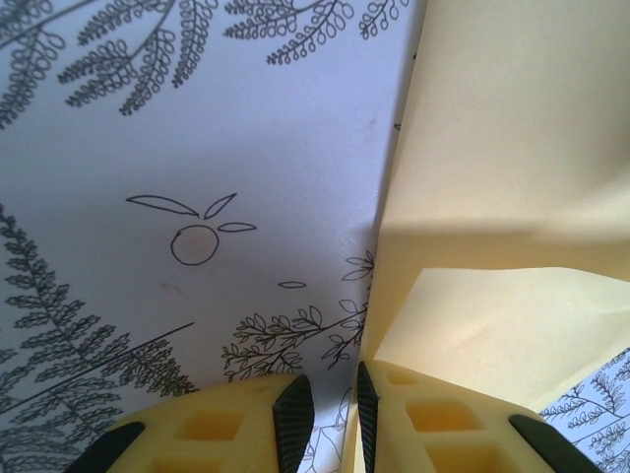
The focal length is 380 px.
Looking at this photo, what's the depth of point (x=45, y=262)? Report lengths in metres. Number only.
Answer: 0.064
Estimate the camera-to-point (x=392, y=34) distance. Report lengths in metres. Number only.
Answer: 0.072
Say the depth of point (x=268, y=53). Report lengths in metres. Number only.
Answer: 0.066
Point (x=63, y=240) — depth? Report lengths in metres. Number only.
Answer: 0.064
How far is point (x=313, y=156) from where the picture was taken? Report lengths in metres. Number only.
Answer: 0.074
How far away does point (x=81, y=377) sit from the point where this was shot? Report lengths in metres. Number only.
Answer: 0.071
